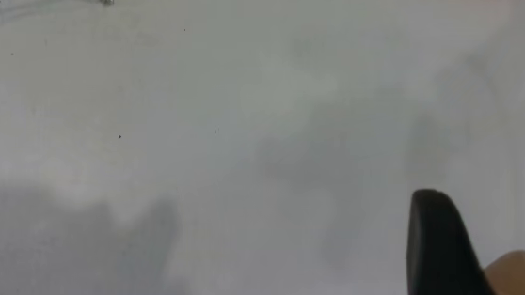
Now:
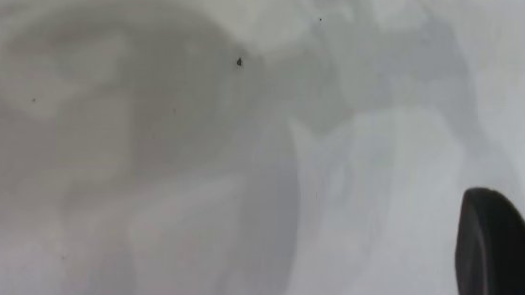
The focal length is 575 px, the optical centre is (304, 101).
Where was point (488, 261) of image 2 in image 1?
on the gripper
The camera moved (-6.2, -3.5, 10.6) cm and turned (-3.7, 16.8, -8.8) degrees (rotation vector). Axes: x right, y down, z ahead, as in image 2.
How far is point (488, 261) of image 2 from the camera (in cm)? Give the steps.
In image 1: it moves with the camera, so can't triangulate
Depth by eye ≈ 9.8 cm
